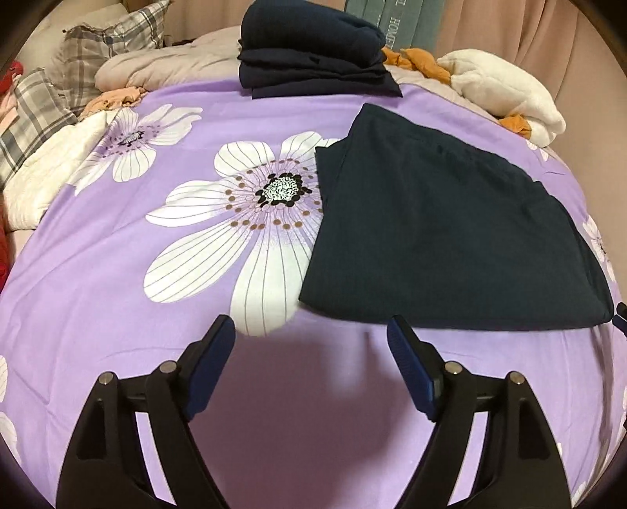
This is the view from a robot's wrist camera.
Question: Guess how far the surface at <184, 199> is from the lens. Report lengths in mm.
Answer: It's about 185 mm away.

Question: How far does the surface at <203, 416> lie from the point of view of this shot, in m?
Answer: Roughly 0.099 m from the viewpoint.

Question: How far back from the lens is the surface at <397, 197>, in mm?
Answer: Somewhere near 168 mm.

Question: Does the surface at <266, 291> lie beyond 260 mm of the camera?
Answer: no

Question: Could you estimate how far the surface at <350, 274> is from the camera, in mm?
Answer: The surface at <350, 274> sits about 133 mm away.

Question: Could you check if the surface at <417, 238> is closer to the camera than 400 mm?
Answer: yes

